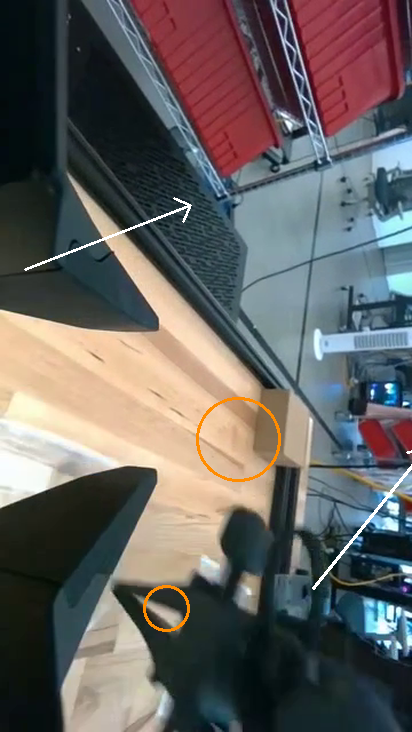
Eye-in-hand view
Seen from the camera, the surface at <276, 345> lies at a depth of 2.66 meters.
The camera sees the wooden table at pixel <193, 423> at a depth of 0.45 meters.
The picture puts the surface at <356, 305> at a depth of 4.28 meters.
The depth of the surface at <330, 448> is 3.64 meters.
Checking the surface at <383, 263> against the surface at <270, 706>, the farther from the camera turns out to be the surface at <383, 263>.
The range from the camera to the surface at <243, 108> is 1.07 meters.
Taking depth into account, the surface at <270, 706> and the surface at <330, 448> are 3.68 meters apart.
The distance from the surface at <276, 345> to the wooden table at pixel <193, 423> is 2.29 meters.
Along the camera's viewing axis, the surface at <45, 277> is 0.06 meters out.
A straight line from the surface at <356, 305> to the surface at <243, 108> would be 3.62 meters long.
